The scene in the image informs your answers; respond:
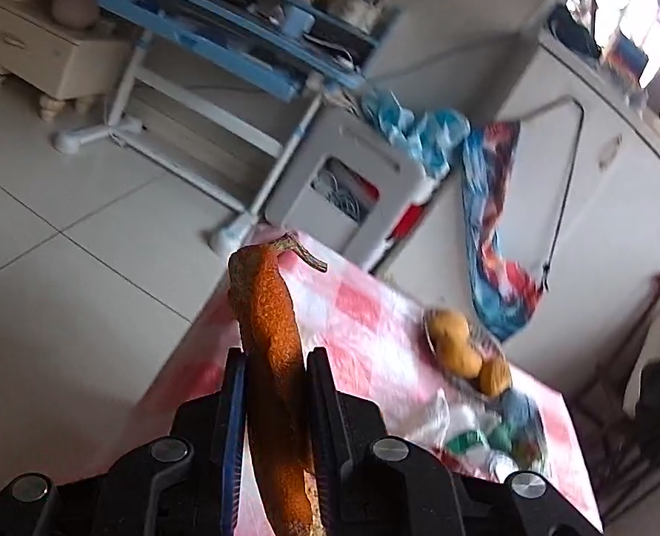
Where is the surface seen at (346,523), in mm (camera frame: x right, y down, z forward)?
(4, 43, 69)

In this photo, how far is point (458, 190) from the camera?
1288mm

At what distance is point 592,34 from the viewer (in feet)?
4.508

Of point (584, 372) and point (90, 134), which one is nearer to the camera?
point (90, 134)

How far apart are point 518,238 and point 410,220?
34.6cm

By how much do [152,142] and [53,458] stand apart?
1208mm

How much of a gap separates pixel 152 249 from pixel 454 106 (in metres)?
1.041

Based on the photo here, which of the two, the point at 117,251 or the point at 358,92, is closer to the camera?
the point at 117,251

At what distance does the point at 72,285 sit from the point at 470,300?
3.782 ft

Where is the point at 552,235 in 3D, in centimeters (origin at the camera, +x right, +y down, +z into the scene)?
(69.6, -9.4, 130.6)

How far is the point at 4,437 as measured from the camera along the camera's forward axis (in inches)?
20.58

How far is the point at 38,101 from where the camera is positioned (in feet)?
4.207

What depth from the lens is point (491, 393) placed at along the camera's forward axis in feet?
1.638

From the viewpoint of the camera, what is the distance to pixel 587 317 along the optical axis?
4.649 feet

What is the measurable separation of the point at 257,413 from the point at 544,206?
4.466ft

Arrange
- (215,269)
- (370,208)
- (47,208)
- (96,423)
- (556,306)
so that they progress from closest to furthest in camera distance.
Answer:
(96,423) < (47,208) < (215,269) < (370,208) < (556,306)

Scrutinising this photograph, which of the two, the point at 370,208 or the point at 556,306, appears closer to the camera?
the point at 370,208

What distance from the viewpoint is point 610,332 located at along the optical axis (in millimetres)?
1424

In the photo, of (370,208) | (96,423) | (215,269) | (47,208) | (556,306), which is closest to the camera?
(96,423)

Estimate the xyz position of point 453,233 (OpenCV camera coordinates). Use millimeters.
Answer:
(375, -101, 1345)

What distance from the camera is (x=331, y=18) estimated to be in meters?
1.234

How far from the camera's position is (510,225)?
1.311 metres

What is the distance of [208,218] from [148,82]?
49.5 cm
